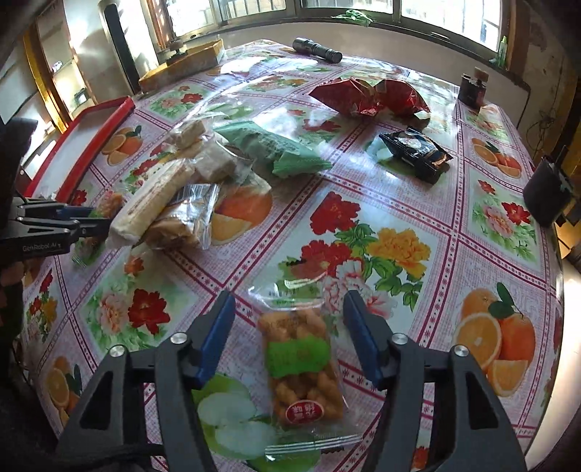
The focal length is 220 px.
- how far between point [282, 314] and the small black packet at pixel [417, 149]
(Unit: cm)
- 18.0 cm.
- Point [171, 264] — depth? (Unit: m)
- 0.152 m.
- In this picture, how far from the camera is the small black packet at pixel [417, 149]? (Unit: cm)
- 16.8 cm.
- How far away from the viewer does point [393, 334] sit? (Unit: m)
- 0.077 m.
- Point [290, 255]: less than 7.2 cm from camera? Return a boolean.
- False
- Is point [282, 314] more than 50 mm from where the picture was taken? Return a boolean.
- True
